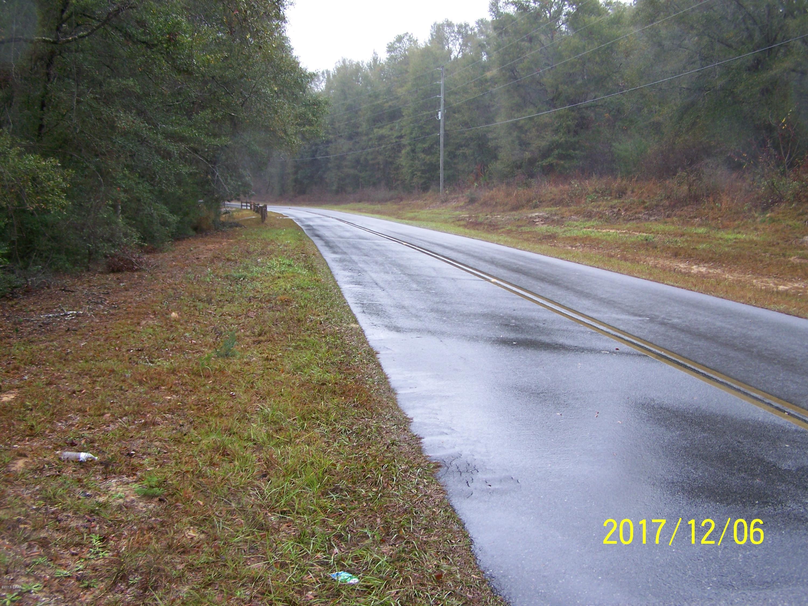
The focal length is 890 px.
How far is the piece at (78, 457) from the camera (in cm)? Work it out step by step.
Opposite edges: (59, 456), (97, 457)
Actual span ≈ 22.5 cm
Apparent span = √((97 − 59)² + (457 − 456)²) = 38 px
Distance = focal length × actual span / apparent span = 890 × 22.5 / 38 = 527.0 cm
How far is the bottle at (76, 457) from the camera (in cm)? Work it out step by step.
Opposite edges: (59, 456), (97, 457)
Actual span ≈ 22.3 cm
Apparent span = √((97 − 59)² + (457 − 456)²) = 38 px
Distance = focal length × actual span / apparent span = 890 × 22.3 / 38 = 522.3 cm
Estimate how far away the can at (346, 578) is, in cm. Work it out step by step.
Opposite edges: (330, 574), (359, 581)
Actual span ≈ 12.0 cm
Apparent span = √((359 − 330)² + (581 − 574)²) = 30 px
Distance = focal length × actual span / apparent span = 890 × 12.0 / 30 = 356.0 cm
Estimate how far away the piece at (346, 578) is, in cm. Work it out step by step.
Opposite edges: (329, 574), (359, 580)
Actual span ≈ 12.1 cm
Apparent span = √((359 − 329)² + (580 − 574)²) = 31 px
Distance = focal length × actual span / apparent span = 890 × 12.1 / 31 = 347.4 cm
